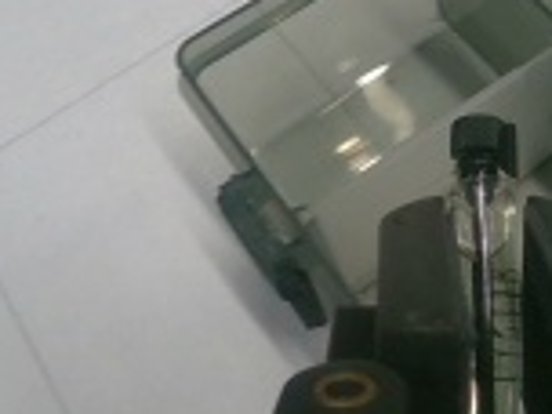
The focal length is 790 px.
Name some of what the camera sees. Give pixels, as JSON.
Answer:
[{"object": "small capped vial", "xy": [484, 270]}]

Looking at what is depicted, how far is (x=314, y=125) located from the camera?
19.6 centimetres

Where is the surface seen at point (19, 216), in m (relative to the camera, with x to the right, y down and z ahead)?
(-0.062, 0.002, 0.208)

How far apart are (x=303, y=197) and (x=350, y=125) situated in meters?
0.022

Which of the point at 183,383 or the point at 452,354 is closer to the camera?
the point at 452,354

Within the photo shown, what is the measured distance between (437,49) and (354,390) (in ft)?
0.466

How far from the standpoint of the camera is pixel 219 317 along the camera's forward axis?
0.181 m

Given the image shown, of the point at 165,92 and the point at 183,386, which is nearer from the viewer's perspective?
the point at 183,386

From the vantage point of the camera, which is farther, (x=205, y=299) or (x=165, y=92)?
(x=165, y=92)

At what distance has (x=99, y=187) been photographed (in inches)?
8.10

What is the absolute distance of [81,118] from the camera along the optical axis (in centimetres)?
21.7

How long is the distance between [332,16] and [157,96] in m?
0.059

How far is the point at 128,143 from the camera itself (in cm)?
21.0

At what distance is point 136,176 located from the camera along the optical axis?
204 millimetres

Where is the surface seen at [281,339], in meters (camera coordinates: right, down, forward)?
(0.002, 0.029, 0.174)

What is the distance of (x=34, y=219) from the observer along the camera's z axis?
206 millimetres

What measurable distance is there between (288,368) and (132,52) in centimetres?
10.1

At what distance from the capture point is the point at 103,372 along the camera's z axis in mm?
182
